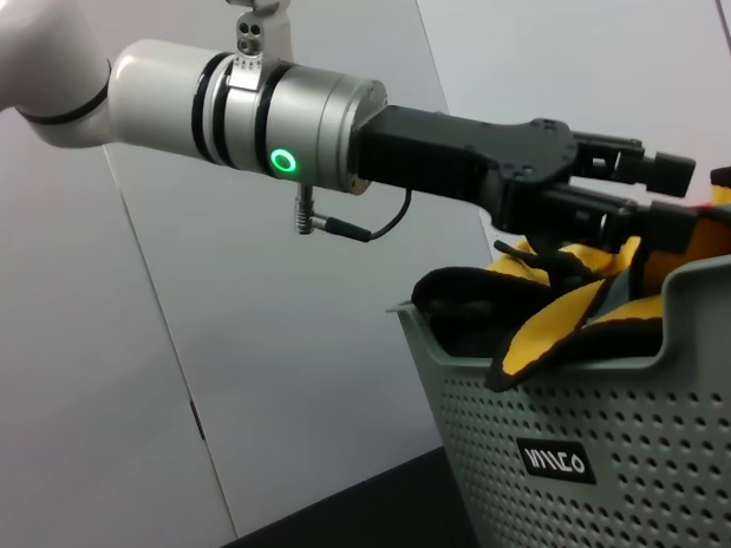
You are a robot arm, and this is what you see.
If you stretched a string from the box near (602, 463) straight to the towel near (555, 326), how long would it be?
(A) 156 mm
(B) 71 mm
(B) 71 mm
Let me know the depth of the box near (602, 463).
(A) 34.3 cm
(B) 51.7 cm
(A) 34.3 cm
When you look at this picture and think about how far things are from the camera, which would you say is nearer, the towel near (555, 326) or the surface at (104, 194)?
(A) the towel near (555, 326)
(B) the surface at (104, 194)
(A) the towel near (555, 326)
